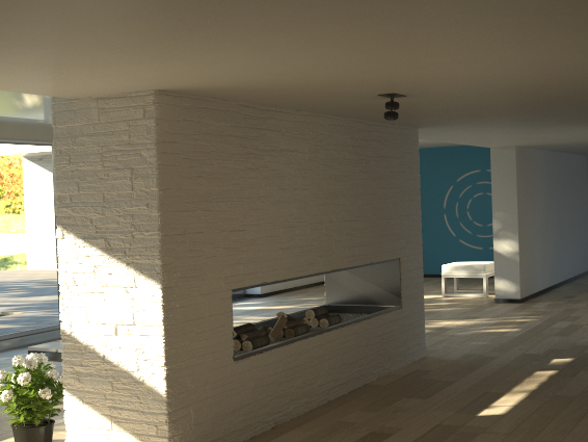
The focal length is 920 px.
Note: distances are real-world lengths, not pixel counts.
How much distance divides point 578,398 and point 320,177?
2.24 meters

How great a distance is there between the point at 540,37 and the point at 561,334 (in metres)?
5.88

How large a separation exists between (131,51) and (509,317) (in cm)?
760

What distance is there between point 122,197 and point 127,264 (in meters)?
0.35

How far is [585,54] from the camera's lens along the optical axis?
159 inches

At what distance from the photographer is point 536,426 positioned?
17.8ft

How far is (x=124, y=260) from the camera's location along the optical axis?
474cm

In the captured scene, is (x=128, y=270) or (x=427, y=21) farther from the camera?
(x=128, y=270)

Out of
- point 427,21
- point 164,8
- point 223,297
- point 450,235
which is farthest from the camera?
point 450,235

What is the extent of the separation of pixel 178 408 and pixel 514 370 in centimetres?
336

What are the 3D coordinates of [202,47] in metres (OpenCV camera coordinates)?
(-0.34, -0.65, 3.44)

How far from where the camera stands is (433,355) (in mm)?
7983

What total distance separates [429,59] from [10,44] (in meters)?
1.76

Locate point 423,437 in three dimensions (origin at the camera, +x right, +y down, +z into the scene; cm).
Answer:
(73, 123, 526)

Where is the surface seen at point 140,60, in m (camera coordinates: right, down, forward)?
(-0.62, -0.64, 3.69)

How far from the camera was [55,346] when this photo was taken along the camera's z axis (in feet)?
23.4

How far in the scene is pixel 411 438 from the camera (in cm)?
524

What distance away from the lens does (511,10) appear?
9.85 feet

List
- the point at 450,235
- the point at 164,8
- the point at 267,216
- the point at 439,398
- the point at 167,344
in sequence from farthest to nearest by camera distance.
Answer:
the point at 450,235, the point at 439,398, the point at 267,216, the point at 167,344, the point at 164,8

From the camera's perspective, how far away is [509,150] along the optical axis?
37.9 ft

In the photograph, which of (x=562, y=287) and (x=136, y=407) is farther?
(x=562, y=287)

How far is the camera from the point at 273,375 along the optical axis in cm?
560
